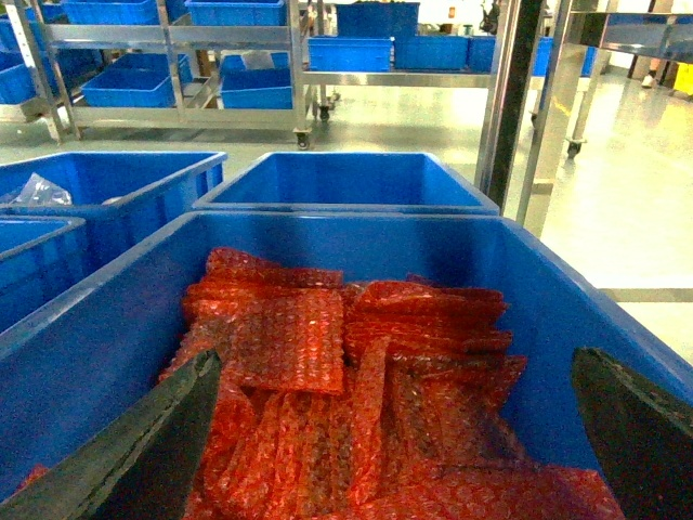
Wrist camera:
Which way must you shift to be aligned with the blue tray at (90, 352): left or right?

left

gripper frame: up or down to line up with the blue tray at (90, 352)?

down

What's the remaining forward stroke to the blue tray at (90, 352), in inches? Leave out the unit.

5.3

